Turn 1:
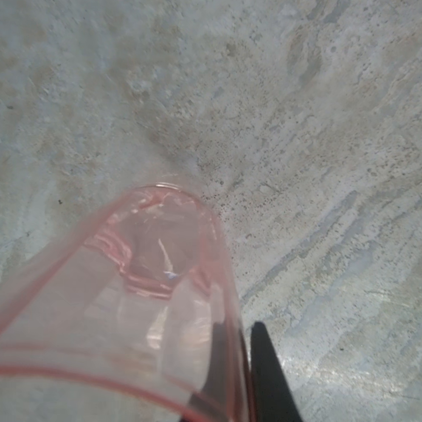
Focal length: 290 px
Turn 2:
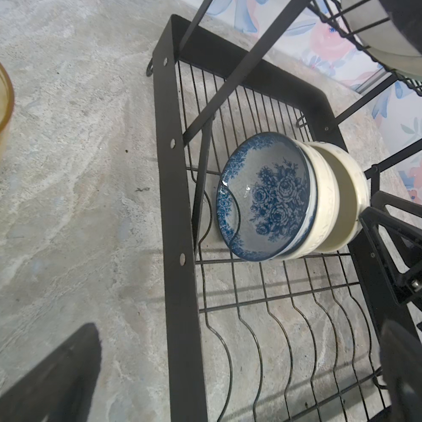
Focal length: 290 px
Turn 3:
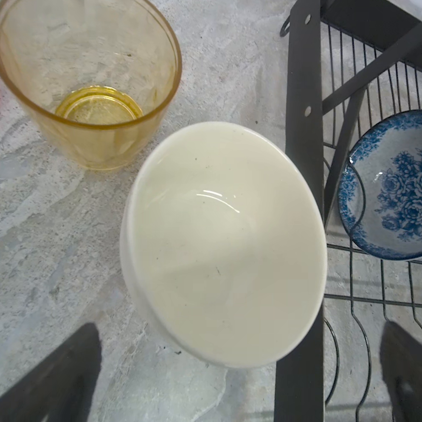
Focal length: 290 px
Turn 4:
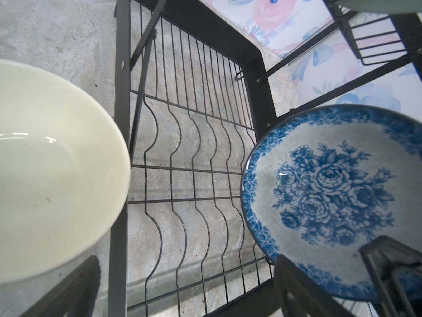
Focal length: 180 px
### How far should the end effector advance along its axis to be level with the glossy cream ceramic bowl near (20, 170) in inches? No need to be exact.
3 inches along the approach axis.

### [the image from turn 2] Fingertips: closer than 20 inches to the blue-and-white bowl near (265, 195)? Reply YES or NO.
YES.

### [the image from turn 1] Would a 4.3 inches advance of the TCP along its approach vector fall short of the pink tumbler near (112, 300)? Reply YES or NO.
NO.

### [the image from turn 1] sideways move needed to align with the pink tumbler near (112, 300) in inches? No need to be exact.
Something like 3 inches to the left.

